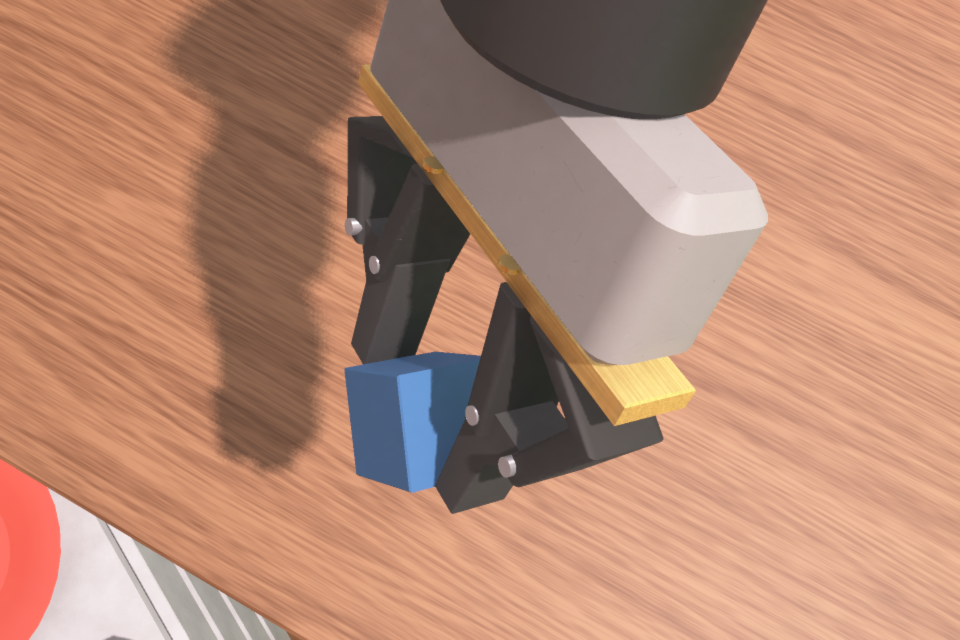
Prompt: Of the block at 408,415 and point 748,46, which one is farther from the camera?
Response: point 748,46

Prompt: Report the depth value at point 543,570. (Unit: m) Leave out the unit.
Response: 0.487

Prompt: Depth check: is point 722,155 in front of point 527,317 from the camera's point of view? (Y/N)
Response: Y

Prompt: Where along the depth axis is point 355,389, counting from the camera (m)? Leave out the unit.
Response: 0.265

